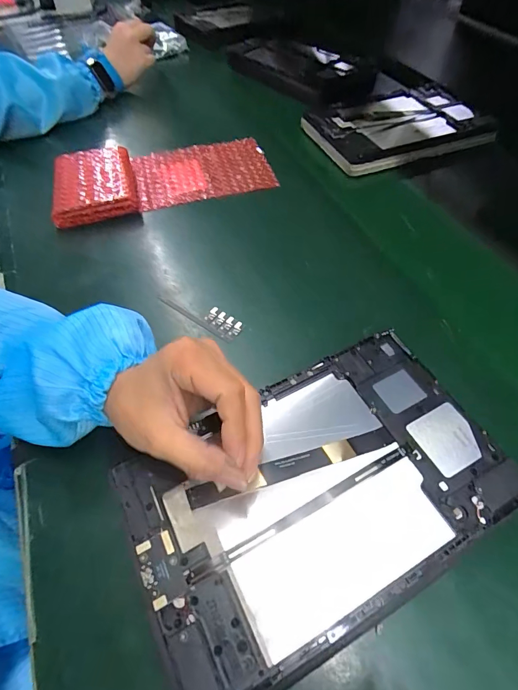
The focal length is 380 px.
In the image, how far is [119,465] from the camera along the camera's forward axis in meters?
0.259

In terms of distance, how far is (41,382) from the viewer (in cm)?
24.1

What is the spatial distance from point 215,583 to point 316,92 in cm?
75.6

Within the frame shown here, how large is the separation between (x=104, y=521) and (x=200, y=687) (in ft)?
0.379

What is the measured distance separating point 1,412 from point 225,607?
0.196m

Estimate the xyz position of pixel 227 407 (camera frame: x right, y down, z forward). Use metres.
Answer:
(-0.017, 0.034, 0.206)

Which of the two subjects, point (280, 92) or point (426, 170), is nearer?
point (426, 170)

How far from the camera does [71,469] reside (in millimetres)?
282

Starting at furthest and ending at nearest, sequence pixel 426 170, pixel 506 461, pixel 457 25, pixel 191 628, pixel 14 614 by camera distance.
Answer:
pixel 457 25 > pixel 426 170 > pixel 14 614 > pixel 506 461 > pixel 191 628

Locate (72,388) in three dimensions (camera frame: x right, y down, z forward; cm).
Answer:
(-12.0, 2.8, 24.2)

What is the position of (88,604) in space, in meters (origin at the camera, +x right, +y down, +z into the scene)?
(-0.110, 0.168, 0.244)

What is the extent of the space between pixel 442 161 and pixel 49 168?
0.583m

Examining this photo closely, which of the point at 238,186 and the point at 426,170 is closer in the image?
the point at 238,186

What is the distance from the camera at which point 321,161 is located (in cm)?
55.9

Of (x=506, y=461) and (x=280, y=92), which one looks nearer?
(x=506, y=461)

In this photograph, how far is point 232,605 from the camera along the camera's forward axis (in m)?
0.214

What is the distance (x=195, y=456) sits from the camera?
0.211 m

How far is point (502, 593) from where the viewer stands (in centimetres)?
23.7

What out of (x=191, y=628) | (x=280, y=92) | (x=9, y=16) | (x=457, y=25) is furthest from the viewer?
(x=457, y=25)

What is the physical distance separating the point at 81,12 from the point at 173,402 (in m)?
1.047

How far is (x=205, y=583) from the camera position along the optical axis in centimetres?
21.9

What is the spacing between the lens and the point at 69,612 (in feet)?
0.794

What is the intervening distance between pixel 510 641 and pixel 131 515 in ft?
0.786
